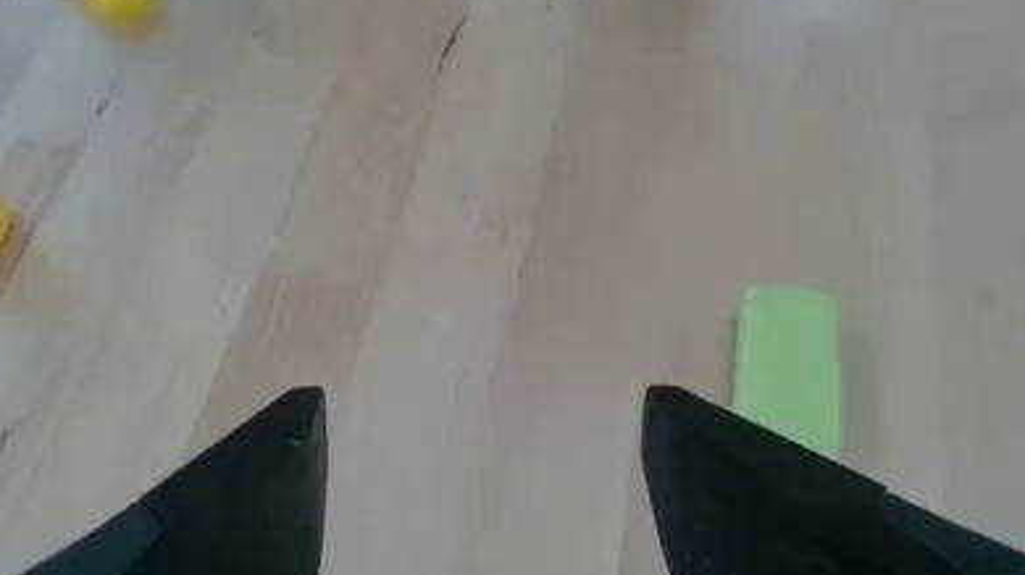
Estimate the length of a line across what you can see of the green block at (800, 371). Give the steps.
True size: about 3.4 cm
Edge pixels: (731, 371), (839, 371)
Apparent size = 839 - 731 = 108 px
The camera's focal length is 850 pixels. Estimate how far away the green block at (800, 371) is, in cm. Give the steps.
Depth = focal length * true size / apparent size = 850 * 3.4 / 108 = 26.8 cm
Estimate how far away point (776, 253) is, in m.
0.302
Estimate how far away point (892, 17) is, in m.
0.358
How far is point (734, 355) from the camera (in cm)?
28.3
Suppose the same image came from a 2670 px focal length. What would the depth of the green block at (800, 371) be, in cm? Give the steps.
Depth = focal length * true size / apparent size = 2670 * 3.4 / 108 = 84.1 cm
